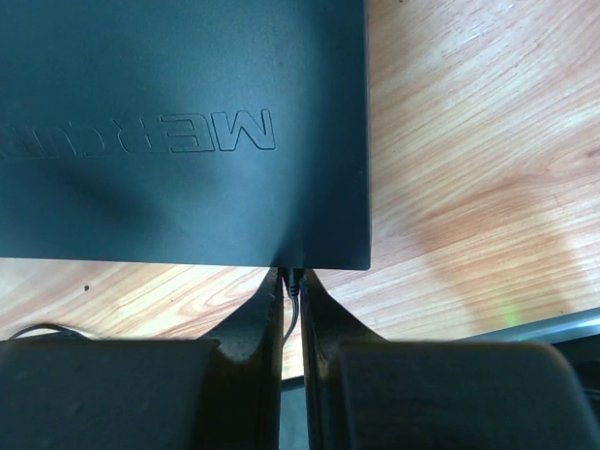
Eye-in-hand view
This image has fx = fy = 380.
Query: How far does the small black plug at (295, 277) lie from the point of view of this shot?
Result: 5.2 inches
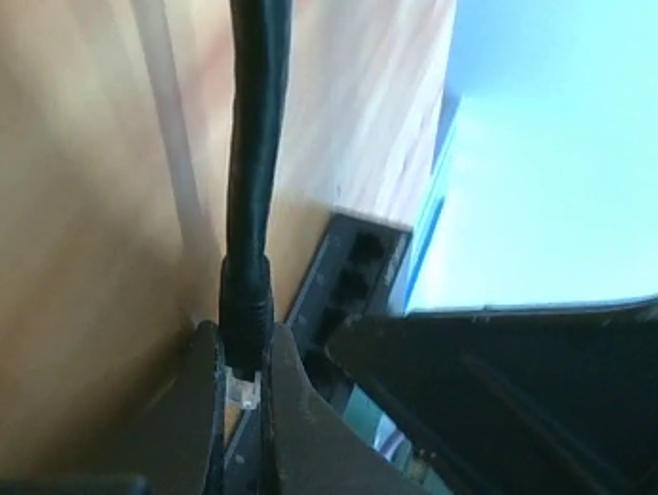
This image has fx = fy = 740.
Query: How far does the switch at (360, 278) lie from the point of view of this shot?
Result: 8.7 inches
